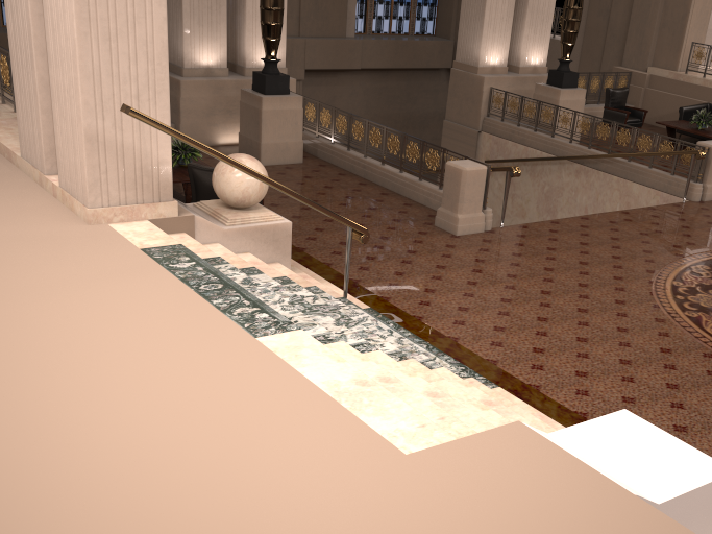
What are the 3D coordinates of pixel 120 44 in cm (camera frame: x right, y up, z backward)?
(-173, 161, -728)

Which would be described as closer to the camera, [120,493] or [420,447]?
[120,493]

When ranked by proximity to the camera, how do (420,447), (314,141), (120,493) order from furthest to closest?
(314,141), (420,447), (120,493)

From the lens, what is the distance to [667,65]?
19885 millimetres

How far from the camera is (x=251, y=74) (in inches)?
595

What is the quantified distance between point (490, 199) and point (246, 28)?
18.2 ft

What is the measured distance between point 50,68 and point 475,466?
508 cm

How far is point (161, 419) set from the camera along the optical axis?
4.65 m

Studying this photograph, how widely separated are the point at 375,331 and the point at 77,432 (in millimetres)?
3136

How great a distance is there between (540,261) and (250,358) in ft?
19.5

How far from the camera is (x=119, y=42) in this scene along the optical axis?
7.27 metres

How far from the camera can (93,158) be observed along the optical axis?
741 centimetres

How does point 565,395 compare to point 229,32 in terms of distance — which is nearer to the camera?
point 565,395

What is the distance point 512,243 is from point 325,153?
13.8 ft

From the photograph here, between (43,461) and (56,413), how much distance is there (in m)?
0.46

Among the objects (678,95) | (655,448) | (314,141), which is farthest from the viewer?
(678,95)

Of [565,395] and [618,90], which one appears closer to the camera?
[565,395]

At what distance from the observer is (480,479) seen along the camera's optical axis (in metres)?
4.28

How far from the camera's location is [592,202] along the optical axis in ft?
50.9

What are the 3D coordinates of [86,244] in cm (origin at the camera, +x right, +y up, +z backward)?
(-200, 15, -708)

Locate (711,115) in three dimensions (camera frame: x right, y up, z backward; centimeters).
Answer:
(657, 279, -1718)

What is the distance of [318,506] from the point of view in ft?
13.1

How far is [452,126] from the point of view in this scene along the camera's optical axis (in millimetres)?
18241
